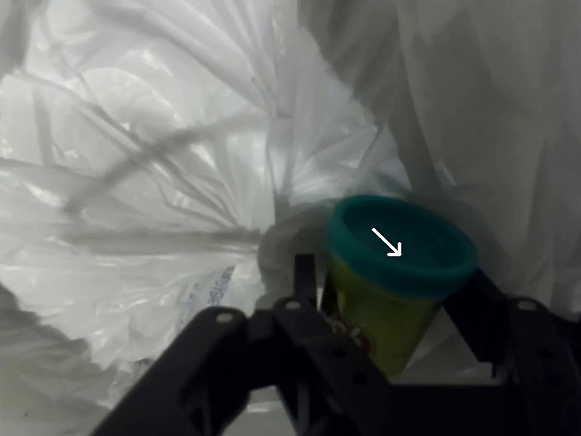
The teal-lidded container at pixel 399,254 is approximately 4.3 centimeters in width.
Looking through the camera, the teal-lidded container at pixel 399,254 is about 15.0 centimeters away.
